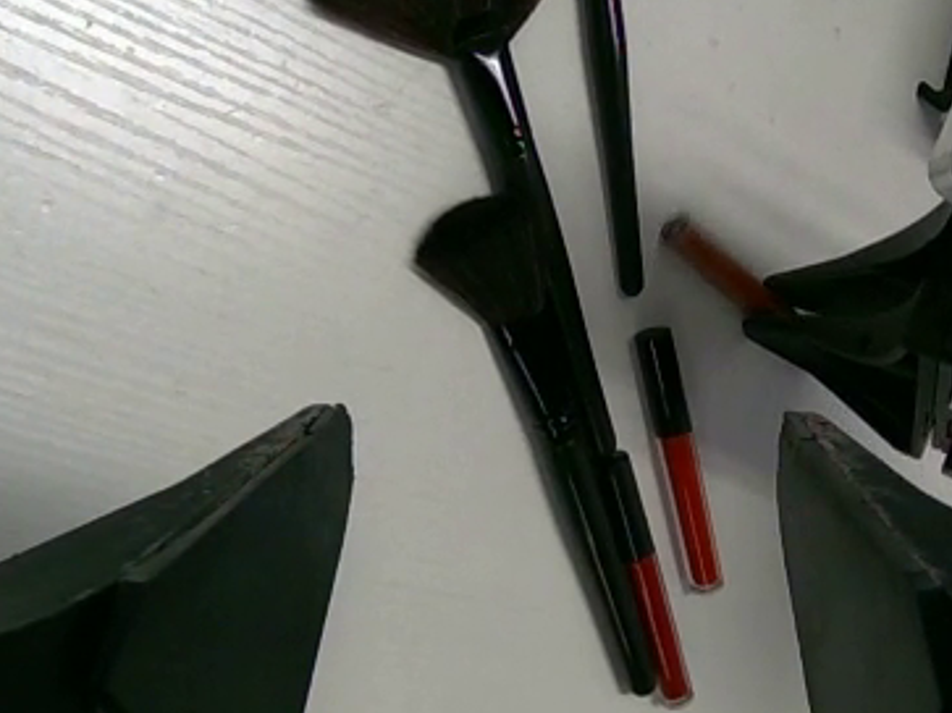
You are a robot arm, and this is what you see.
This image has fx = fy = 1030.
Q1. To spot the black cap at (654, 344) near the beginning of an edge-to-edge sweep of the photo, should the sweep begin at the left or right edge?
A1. right

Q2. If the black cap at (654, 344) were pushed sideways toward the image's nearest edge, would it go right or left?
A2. right

